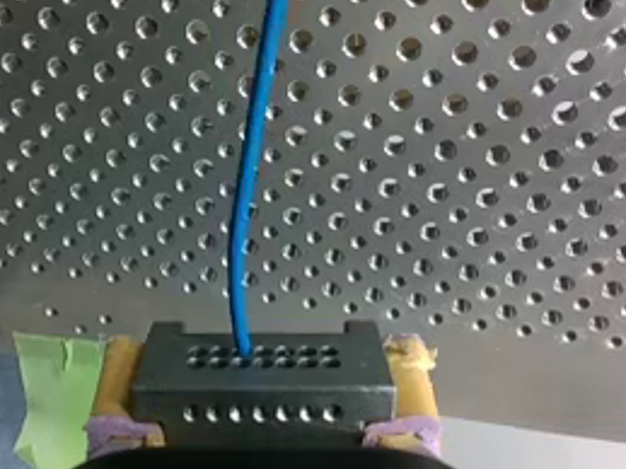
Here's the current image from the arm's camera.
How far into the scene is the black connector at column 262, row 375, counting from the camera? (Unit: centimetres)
11.2 cm
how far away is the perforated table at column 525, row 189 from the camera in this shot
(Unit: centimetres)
30.5 cm
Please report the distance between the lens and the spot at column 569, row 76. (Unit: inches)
10.8 in
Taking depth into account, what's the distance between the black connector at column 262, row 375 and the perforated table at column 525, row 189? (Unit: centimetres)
21.8 cm
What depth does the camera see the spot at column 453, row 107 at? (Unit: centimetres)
29.0 cm
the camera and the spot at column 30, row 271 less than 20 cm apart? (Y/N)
N
